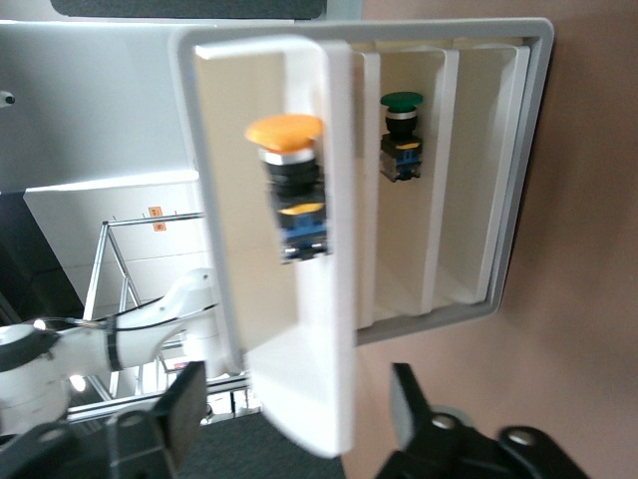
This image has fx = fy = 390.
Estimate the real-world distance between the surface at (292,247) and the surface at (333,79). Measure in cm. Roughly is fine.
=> 10
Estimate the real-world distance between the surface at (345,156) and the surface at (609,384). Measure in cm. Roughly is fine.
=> 29
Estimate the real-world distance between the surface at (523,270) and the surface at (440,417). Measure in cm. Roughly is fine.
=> 31
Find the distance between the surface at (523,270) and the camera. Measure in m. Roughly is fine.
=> 0.37
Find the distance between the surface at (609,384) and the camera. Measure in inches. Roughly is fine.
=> 12
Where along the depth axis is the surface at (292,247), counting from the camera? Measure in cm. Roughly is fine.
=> 22
